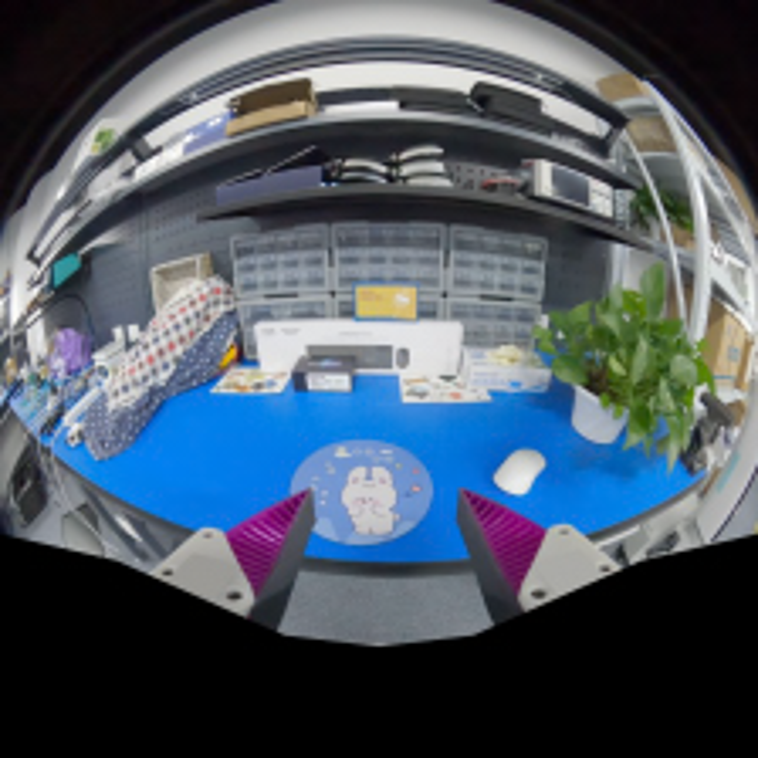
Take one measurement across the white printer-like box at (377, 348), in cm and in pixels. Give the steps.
Physical size: about 52.8 cm
Edge pixels: (258, 344), (461, 351)
Size in pixels = sqrt((461 - 258)^2 + (351 - 344)^2) = 203 px
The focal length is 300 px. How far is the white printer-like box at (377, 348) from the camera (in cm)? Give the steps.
Distance = focal length * physical size / size in pixels = 300 * 52.8 / 203 = 78.0 cm
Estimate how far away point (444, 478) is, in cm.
43.8
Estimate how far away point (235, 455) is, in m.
0.479
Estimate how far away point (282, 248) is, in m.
0.689
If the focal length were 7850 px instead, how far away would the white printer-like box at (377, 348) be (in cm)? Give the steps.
Distance = focal length * physical size / size in pixels = 7850 * 52.8 / 203 = 2041.8 cm
